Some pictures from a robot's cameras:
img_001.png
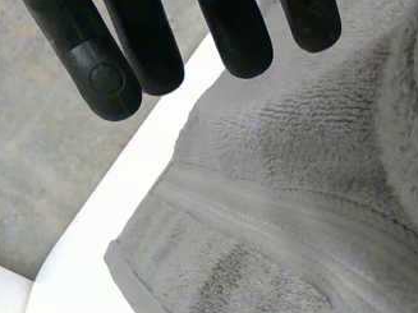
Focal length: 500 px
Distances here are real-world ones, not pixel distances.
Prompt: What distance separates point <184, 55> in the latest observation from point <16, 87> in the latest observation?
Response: 8.6 inches

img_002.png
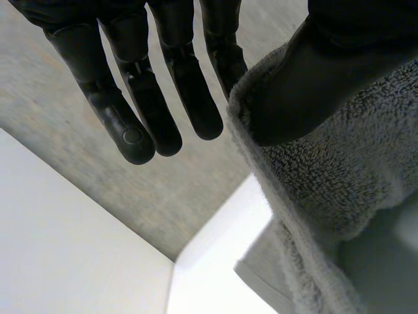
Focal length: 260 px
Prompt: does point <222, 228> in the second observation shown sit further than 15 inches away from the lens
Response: yes

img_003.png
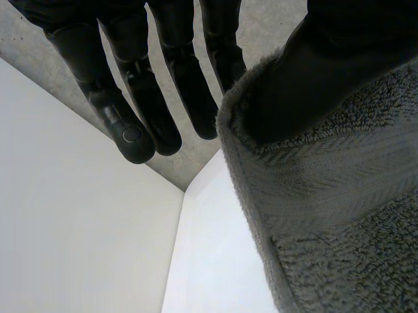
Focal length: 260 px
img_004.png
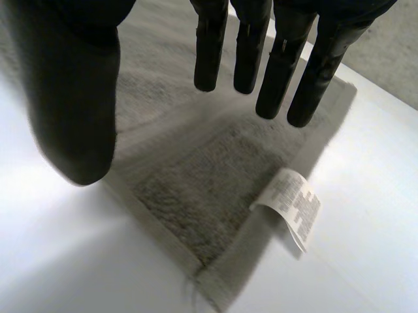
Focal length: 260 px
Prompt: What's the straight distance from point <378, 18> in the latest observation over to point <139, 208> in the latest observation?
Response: 23.9 inches

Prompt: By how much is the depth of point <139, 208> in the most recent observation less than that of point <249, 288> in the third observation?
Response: 2.7 inches

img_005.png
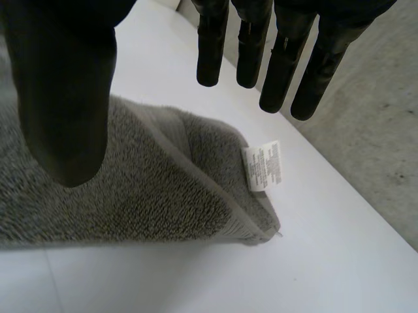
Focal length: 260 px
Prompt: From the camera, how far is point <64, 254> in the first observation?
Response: 25.9 inches

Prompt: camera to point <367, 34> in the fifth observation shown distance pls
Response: 19.4 inches

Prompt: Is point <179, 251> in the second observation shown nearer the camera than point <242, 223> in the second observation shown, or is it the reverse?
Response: point <242, 223> in the second observation shown

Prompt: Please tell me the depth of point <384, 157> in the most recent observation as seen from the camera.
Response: 19.2 inches

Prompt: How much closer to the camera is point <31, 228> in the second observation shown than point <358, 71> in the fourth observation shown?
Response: 3.3 inches

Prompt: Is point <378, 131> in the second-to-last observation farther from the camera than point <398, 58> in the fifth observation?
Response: no

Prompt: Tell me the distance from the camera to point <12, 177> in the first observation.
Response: 27.6 inches

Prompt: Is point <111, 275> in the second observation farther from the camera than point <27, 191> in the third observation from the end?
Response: yes

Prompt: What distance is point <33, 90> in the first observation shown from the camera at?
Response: 26.4 inches

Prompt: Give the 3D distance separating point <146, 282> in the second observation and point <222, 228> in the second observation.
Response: 8.3 inches

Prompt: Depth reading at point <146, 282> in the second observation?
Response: 23.0 inches

